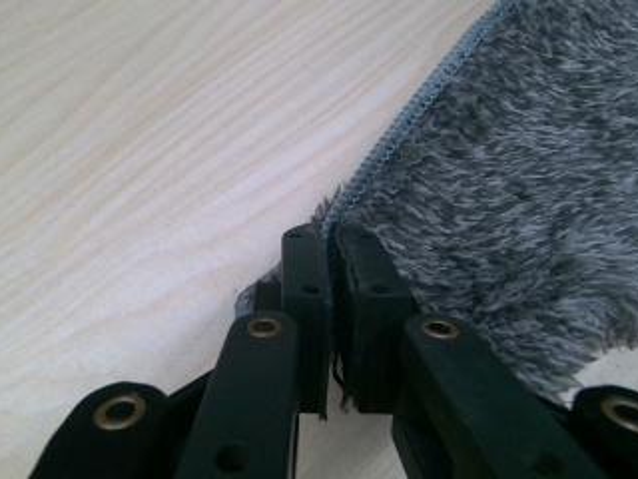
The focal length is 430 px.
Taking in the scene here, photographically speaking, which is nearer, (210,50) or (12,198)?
(12,198)

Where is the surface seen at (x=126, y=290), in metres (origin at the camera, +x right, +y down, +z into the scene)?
(-0.071, 0.019, 0.155)

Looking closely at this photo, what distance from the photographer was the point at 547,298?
127 mm

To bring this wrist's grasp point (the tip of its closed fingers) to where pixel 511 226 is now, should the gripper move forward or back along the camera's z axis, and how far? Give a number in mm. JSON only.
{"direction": "forward", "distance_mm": 30}

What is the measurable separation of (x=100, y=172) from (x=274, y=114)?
0.258ft

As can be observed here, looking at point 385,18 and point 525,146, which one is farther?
point 385,18

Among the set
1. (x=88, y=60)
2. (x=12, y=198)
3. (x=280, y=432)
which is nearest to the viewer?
(x=280, y=432)

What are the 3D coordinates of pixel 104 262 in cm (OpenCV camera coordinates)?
(-8.2, 0.9, 16.0)

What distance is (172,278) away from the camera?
0.514ft

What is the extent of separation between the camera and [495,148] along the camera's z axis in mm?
164

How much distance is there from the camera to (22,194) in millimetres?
173

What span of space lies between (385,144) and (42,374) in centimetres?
14.4

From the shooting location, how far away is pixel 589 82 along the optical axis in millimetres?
178

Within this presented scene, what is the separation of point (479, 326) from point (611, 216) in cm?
6.2

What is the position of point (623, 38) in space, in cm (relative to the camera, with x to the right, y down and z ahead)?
(12.5, -8.3, 18.7)

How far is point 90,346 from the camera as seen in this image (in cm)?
14.6

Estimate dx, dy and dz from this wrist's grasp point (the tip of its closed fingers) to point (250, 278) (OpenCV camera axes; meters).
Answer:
(-0.027, 0.008, 0.043)

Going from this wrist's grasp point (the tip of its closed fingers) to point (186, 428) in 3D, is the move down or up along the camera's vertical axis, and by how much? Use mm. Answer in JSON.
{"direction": "down", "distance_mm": 22}

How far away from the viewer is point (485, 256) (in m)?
0.137

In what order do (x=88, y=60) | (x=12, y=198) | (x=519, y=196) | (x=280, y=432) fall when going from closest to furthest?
(x=280, y=432), (x=519, y=196), (x=12, y=198), (x=88, y=60)

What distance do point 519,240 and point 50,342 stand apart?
0.533ft

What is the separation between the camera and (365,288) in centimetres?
8.2

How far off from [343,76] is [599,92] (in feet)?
0.335

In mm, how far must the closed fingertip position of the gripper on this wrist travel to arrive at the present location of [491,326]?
51

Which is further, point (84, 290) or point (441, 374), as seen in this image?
point (84, 290)

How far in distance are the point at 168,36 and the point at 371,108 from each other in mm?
111

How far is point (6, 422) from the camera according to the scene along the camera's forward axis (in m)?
0.136
